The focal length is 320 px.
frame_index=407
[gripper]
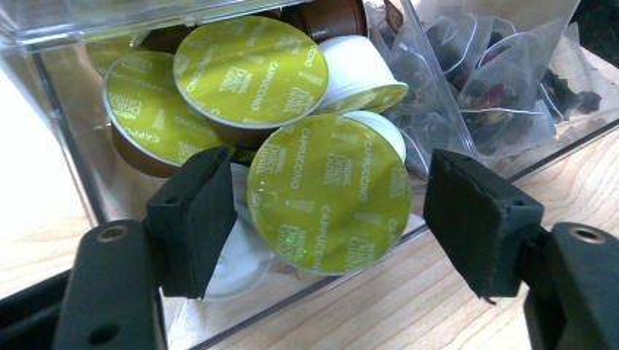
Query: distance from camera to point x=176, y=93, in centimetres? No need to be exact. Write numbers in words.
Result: twelve centimetres
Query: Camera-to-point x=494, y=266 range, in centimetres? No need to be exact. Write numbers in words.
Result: seven centimetres
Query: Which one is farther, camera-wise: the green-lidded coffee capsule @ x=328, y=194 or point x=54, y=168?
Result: point x=54, y=168
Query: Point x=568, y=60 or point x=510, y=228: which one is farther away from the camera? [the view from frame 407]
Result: point x=568, y=60
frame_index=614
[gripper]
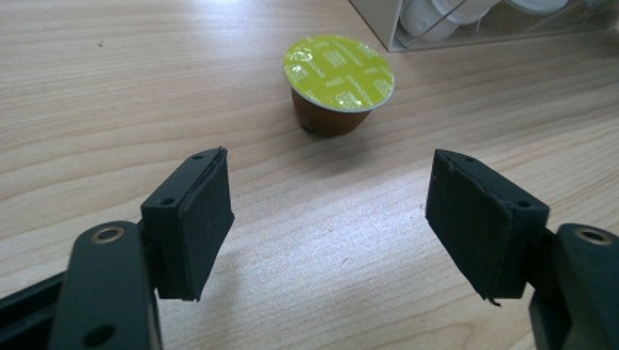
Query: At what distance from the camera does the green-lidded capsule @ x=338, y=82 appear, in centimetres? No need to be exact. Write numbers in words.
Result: fourteen centimetres
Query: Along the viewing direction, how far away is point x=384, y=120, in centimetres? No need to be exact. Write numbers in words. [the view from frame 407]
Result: fourteen centimetres
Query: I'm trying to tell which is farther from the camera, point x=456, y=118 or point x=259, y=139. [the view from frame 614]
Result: point x=456, y=118
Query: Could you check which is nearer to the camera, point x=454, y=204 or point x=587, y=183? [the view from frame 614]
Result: point x=454, y=204
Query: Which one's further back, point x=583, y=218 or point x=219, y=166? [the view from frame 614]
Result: point x=583, y=218
